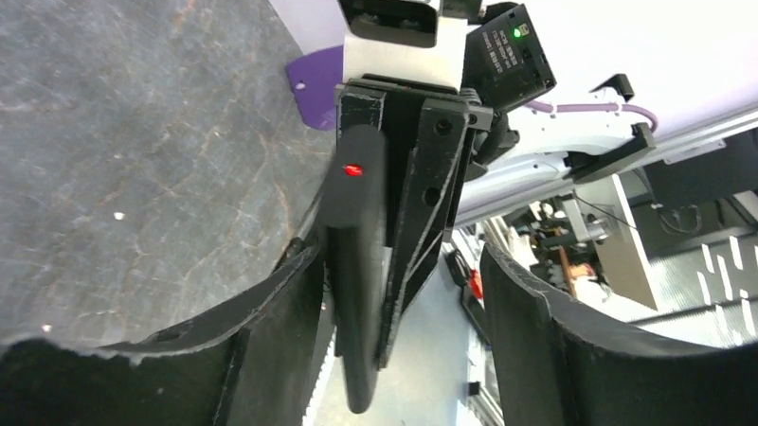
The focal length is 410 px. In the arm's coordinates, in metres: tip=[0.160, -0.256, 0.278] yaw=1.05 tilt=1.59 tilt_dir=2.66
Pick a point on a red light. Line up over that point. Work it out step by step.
Red light: pixel (352, 169)
Where the gripper would land: (41, 387)
Gap right in the picture: about -0.043 m (as if seen from straight overhead; perspective puts the point's pixel right of the landing spot)
Gap up in the picture: about -0.002 m
Picture right, in the arm's axes = (cos(yaw), sin(yaw)) = (cos(1.05), sin(1.05)) = (0.498, 0.867)
Picture up, in the arm's axes = (-sin(yaw), cos(yaw)) = (-0.867, 0.498)
Move = gap right * picture right + gap up * picture up = -0.043 * (0.498, 0.867) + (-0.002) * (-0.867, 0.498) = (-0.020, -0.038) m
Goal = tip + move = (0.160, -0.256) + (-0.020, -0.038) = (0.140, -0.294) m
Length of the move = sqrt((-0.020)^2 + (-0.038)^2) = 0.043 m
Lined up already (within 0.02 m)? 0.043 >= 0.02, so no
